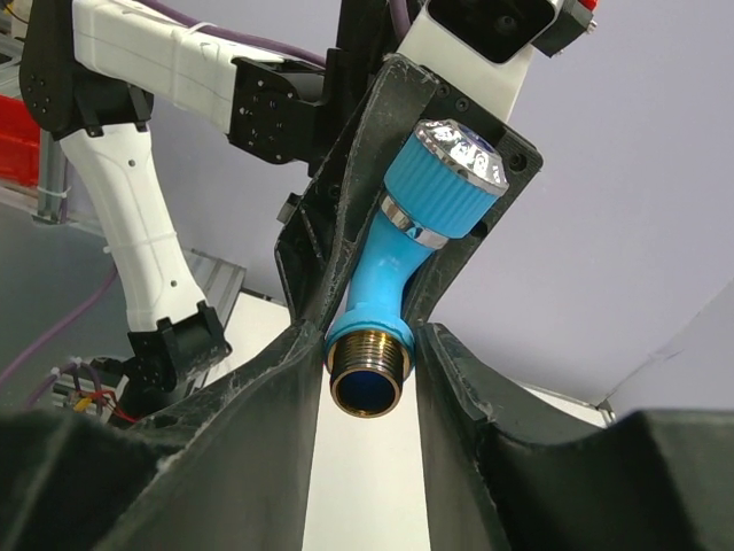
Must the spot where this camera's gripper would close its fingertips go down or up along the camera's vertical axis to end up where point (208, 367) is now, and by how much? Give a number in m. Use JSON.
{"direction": "down", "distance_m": 0.079}

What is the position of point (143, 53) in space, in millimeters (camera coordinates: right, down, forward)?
(-167, -167, 370)

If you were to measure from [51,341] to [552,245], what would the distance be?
693 mm

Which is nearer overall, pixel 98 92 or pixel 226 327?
pixel 98 92

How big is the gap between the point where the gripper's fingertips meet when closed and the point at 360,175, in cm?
7.0

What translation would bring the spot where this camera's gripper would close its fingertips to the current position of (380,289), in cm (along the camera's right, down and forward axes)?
(0.4, -1.3, 1.3)

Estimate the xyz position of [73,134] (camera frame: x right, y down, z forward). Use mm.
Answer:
(-256, -123, 433)

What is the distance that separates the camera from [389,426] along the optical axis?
0.69 meters

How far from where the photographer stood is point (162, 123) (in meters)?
0.68

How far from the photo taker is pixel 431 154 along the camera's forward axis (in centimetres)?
15.7

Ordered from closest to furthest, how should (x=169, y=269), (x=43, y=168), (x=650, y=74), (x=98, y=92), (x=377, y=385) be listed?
(x=377, y=385)
(x=98, y=92)
(x=169, y=269)
(x=650, y=74)
(x=43, y=168)

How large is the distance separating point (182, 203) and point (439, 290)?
0.64 metres

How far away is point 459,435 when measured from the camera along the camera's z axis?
0.07 metres

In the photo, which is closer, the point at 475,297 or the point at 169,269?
the point at 169,269

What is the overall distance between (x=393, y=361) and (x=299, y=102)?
212 mm

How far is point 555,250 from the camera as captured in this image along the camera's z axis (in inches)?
30.09

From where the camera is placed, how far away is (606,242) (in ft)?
2.47

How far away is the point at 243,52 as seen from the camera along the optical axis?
1.094 ft

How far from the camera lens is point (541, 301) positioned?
820 millimetres

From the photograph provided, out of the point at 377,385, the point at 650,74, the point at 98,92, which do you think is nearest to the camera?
the point at 377,385

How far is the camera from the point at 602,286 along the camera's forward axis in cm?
79.9

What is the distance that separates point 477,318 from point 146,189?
0.57m

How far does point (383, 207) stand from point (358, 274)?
0.086 ft

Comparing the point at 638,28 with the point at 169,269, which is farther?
the point at 638,28

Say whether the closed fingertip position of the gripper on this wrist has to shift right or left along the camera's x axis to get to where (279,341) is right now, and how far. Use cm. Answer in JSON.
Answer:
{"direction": "left", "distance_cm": 2.2}

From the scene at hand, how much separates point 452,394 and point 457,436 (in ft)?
0.05

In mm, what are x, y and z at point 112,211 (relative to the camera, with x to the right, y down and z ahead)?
(-235, -59, 460)
